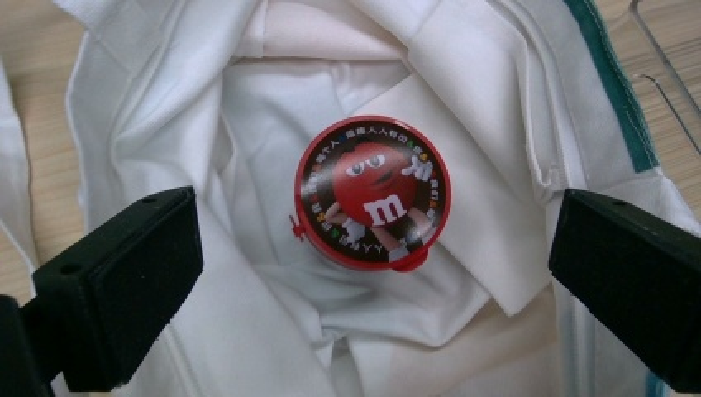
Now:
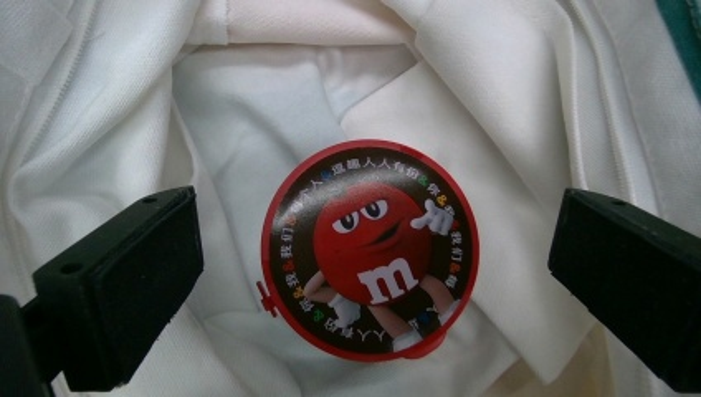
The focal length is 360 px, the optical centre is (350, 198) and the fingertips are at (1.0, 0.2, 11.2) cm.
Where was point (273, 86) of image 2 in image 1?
[296, 91]
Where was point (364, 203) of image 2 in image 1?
[369, 156]
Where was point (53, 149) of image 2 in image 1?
[140, 124]
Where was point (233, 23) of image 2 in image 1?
[268, 41]
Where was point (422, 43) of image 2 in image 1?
[413, 57]
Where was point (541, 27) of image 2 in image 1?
[504, 46]
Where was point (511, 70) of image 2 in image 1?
[482, 77]
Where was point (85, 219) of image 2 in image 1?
[159, 175]
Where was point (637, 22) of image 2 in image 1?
[568, 41]
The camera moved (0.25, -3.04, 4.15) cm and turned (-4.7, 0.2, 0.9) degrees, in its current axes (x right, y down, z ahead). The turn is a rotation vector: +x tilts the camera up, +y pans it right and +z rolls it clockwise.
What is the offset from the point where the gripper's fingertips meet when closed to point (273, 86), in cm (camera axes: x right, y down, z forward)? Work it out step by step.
In image 1: (296, 91)
Lens distortion: small
Without the rotation = (296, 91) rotated by (4.7, -0.2, -0.9) degrees = (291, 59)
Shift in y = 59 - 86 = -27 px
Pixels from centre = 59 - 198 = -139 px
Depth = (focal length * move down - pixels from centre * move ahead) / shift = (360 * (-3.04) - (-139) * 4.15) / (-27) = (-1094.4 - (-576.85)) / (-27) = -517.55 / (-27) = 19.2 cm
Right of the camera = (x - centre x) * depth / focal length = (273 - 350) * 19.2 / 360 = -4.1 cm
Down from the camera = (y - centre y) * depth / focal length = (86 - 198) * 19.2 / 360 = -6.0 cm
From the fingertips = (right, down, depth) - fingertips = (-4.1, -6.0, 19.2) - (1.0, 0.2, 11.2) = (-5.1, -6.2, 8.0) cm
Would closing now pinch that exact spot? no
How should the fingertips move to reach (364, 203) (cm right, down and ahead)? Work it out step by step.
In image 1: (369, 156)
Lens distortion: small
Without the rotation = (369, 156) rotated by (4.7, -0.2, -0.9) degrees = (367, 125)
Shift in y = 125 - 203 = -78 px
Pixels from centre = 125 - 198 = -73 px
Depth = (focal length * move down - pixels from centre * move ahead) / shift = (360 * (-3.04) - (-73) * 4.15) / (-78) = (-1094.4 - (-302.95)) / (-78) = -791.45 / (-78) = 10.1 cm
Right of the camera = (x - centre x) * depth / focal length = (364 - 350) * 10.1 / 360 = 0.4 cm
Down from the camera = (y - centre y) * depth / focal length = (203 - 198) * 10.1 / 360 = 0.1 cm
From the fingertips = (right, down, depth) - fingertips = (0.4, 0.1, 10.1) - (1.0, 0.2, 11.2) = (-0.6, -0.1, -1.1) cm
Would closing now pinch that exact spot? yes
